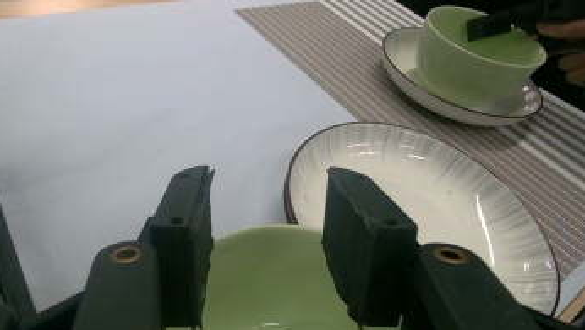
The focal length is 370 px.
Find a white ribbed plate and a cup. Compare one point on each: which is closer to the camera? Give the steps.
White ribbed plate: pixel (467, 212), depth ≈ 28.4 cm
Cup: pixel (470, 71), depth ≈ 35.2 cm
Depths: 28.4 < 35.2
Answer: white ribbed plate
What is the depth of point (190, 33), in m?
0.424
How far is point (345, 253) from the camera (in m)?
0.091
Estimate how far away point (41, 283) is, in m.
0.212
